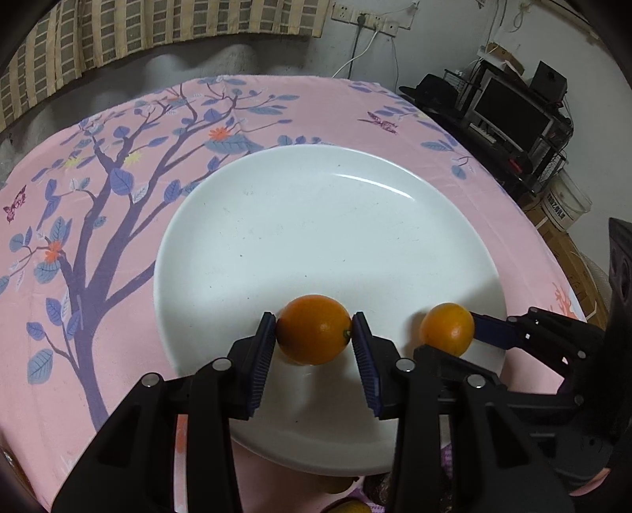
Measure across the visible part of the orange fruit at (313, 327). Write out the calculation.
True span ≈ 3.5 cm
Opposite edges: (310, 364), (316, 295)
Apparent span = √((316 − 310)² + (364 − 295)²) = 69 px
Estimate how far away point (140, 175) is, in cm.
19.5
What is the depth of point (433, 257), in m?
0.198
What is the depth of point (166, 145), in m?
0.223
